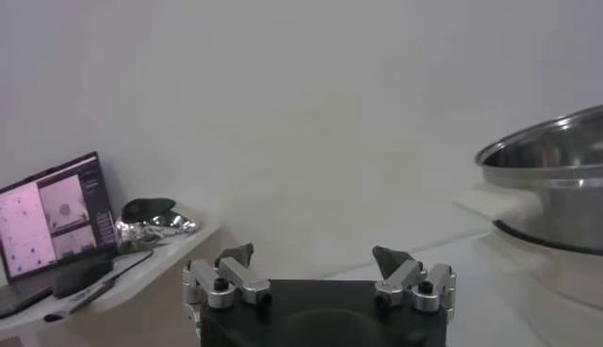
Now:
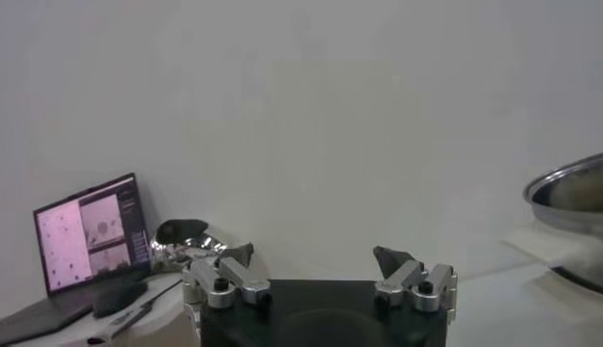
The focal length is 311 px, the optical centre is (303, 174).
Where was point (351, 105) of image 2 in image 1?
[318, 78]
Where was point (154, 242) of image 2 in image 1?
[119, 223]
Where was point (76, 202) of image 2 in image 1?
[34, 184]
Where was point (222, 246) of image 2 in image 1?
[191, 224]
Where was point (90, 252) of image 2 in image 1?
[53, 235]
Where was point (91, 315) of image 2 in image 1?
[52, 296]
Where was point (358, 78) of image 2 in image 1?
[325, 51]
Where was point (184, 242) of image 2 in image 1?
[151, 221]
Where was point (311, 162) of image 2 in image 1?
[279, 137]
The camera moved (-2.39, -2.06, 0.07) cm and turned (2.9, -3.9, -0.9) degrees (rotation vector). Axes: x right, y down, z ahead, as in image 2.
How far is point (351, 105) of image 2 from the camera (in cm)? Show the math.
Same point in image 1: (318, 78)
Lens distortion: small
With the camera's turn undone = (318, 78) rotated by (-2.9, 3.9, 0.9) degrees = (340, 95)
Disparity in x = 340 − 351 = -11 px
Pixels from centre = 340 − 303 = 37 px
Depth = (focal length × move right − pixels from centre × move ahead) ÷ disparity = (311 × (-2.39) − 37 × 0.07) ÷ (-11) = (-743.29 − 2.59) ÷ (-11) = -745.88 ÷ (-11) = 67.8 cm
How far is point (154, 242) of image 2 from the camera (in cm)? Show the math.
Same point in image 1: (119, 223)
Lens distortion: small
With the camera's turn undone = (119, 223) rotated by (-2.9, 3.9, 0.9) degrees = (144, 234)
Disparity in x = 144 − 154 = -10 px
Pixels from centre = 144 − 303 = -159 px
Depth = (focal length × move right − pixels from centre × move ahead) ÷ disparity = (311 × (-2.39) − (-159) × 0.07) ÷ (-10) = (-743.29 − (-11.13)) ÷ (-10) = -732.16 ÷ (-10) = 73.2 cm
